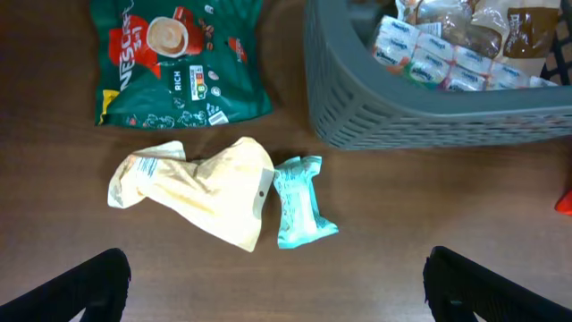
1. If a tool sits on the left side of the cream pouch in the camera's view and pushes it sideways, will the cream pouch move away from the gripper?
no
2. If a caption for this image read 'the teal packet @ (305,226) is on the left, the cream pouch is on the right', would the caption contain an error?
yes
